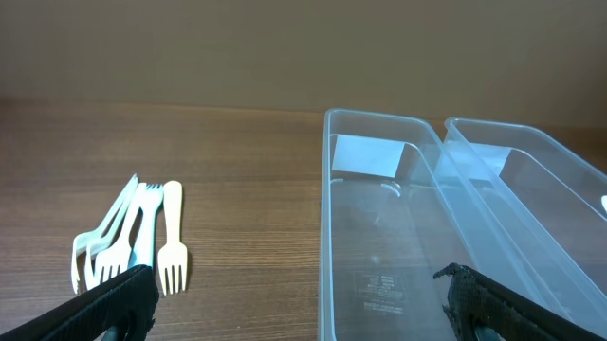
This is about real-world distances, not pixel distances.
> Distance, the point at (x=316, y=73) to the point at (x=358, y=16)?
12.1 centimetres or so.
> Does the camera see the point at (x=577, y=42) from a shorter distance than the point at (x=14, y=140)? (yes/no)
No.
> In this picture, how far from the camera is the point at (x=512, y=266)?
Its depth is about 23.9 centimetres.
> The point at (x=371, y=322) is how far from the camera?
That's 26.1 centimetres.
> Not the pixel distance, the real one: how far is the point at (x=512, y=266) from the point at (x=14, y=140)?
They're about 62.0 centimetres apart.
> Quick one: depth of the point at (x=358, y=16)?
Looks like 52.5 centimetres.
> How much distance lies between the point at (x=371, y=322) and the point at (x=577, y=42), point to point?
About 67.5 centimetres, straight-line.
> Depth to the point at (x=531, y=85), please.
62.7 centimetres, roughly.
